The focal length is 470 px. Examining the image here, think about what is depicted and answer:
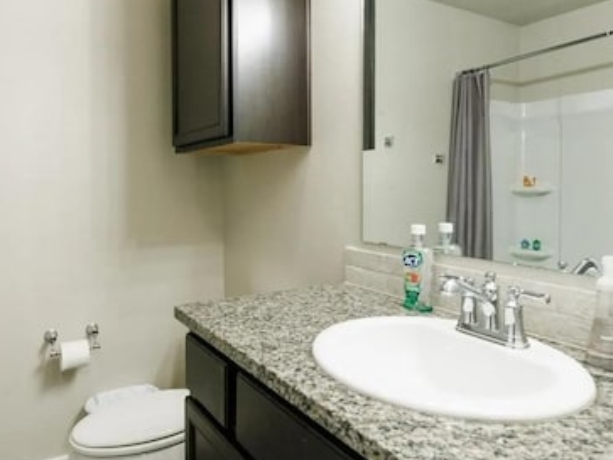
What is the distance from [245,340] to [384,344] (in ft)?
1.03

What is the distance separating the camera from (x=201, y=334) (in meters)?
1.11

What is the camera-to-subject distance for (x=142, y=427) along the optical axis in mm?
1580

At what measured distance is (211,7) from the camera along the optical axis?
155 cm

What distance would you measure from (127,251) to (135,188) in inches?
11.1

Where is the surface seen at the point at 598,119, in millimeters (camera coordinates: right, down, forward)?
(589, -225, 922)

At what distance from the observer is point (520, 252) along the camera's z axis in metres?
1.07

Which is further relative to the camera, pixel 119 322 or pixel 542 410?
pixel 119 322

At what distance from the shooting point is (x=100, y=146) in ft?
6.54

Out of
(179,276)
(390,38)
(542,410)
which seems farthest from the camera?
(179,276)

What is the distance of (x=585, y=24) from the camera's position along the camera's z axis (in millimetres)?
942

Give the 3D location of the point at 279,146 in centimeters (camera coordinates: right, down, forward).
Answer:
(-10, -31, 169)

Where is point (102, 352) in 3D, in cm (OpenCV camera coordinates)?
(-89, 53, 208)

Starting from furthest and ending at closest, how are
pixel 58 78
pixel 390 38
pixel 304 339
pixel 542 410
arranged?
pixel 58 78, pixel 390 38, pixel 304 339, pixel 542 410

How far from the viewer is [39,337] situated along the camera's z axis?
1934 mm

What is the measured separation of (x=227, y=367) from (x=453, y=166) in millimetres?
765

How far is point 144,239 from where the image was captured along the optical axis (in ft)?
7.04

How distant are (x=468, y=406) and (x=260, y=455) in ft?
1.39

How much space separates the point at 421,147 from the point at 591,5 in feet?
1.72

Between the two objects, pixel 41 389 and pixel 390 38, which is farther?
pixel 41 389

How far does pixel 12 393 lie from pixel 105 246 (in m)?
0.66

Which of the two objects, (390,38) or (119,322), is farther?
(119,322)

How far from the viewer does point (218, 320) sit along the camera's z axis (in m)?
1.13
